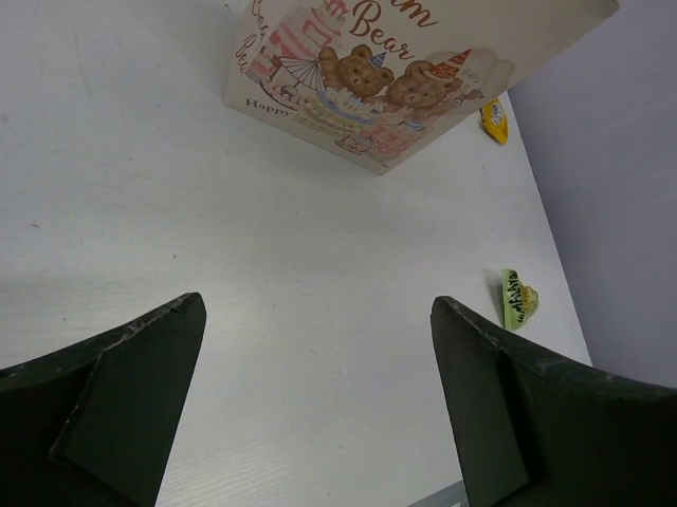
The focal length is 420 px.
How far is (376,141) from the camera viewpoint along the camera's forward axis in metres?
0.439

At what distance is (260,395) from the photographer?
34.2cm

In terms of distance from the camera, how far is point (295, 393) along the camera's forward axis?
0.360 metres

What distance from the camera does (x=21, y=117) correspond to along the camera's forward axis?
0.981ft

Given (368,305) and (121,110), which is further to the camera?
(368,305)

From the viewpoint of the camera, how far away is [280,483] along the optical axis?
1.081 feet

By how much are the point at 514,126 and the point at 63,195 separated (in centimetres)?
75.4

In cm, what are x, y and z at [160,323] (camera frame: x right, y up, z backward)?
(-4.7, -1.8, -11.4)

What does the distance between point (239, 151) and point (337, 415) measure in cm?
26.5

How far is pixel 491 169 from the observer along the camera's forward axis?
67.8cm

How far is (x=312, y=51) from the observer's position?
0.336 metres

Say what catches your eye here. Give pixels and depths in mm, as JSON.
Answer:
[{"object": "small yellow packet", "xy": [494, 118], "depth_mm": 696}]

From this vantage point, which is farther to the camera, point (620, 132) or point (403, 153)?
point (620, 132)

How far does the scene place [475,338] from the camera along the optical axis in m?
0.103

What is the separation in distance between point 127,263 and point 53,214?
0.059 meters

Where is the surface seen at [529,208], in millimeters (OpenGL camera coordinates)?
(345, 85, -717)

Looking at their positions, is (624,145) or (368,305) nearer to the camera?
(368,305)

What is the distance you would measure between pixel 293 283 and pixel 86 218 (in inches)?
7.02
